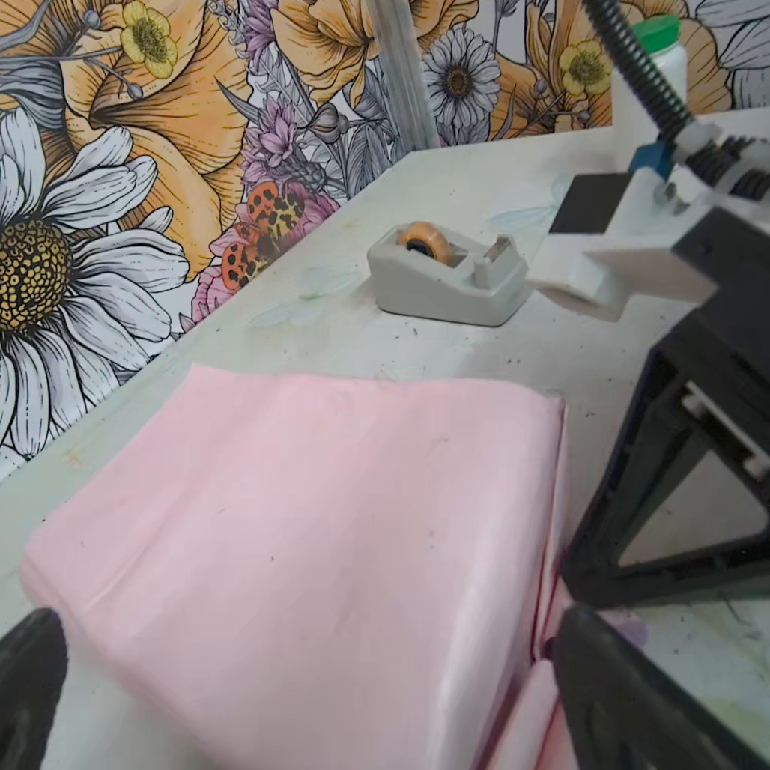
[INFO] axial distance tip to the pink paper at (293, 565): 0.061 m
[INFO] the pink paper at (293, 565) sideways distance from gripper: 0.005 m left
